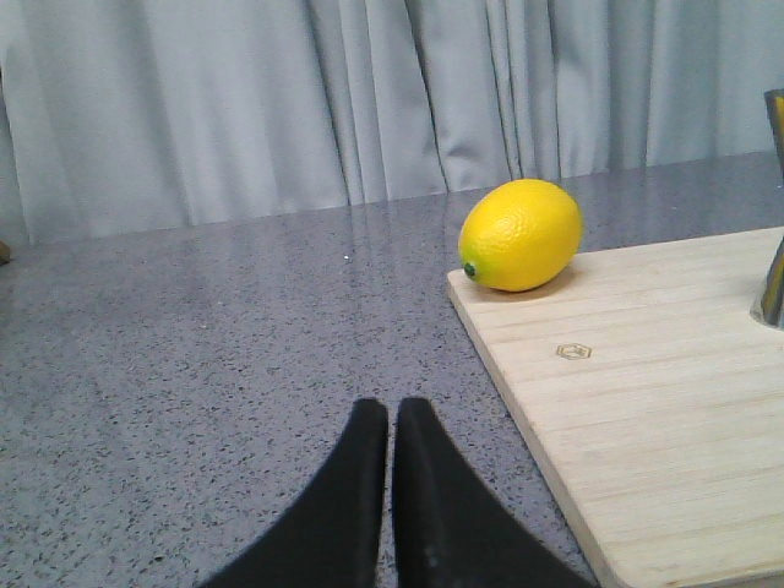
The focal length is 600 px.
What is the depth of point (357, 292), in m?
0.46
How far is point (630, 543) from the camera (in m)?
0.19
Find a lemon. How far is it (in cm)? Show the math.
Location: (521, 233)
Edge pixels: (459, 235), (580, 235)
Span in the image = 580 - 459 = 121 px
Actual span ≈ 7.3 cm
Depth = focal length × actual span / span in the image = 600 × 7.3 / 121 = 36.2 cm
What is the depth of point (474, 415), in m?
0.29
